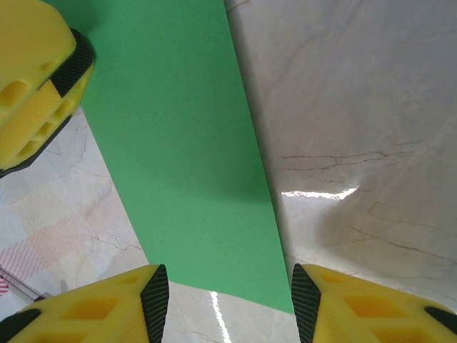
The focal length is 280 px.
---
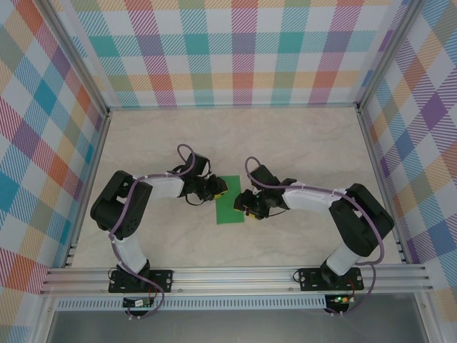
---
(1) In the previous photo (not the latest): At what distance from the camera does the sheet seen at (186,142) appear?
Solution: It's roughly 0.116 meters from the lens.
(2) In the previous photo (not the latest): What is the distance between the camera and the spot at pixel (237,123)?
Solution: About 0.098 meters.
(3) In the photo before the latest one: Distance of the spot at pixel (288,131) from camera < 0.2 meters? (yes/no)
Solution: yes
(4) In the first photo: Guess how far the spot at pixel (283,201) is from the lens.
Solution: Its depth is about 0.102 meters.
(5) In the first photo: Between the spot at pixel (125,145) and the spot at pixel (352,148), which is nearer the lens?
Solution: It looks like the spot at pixel (352,148) is nearer.
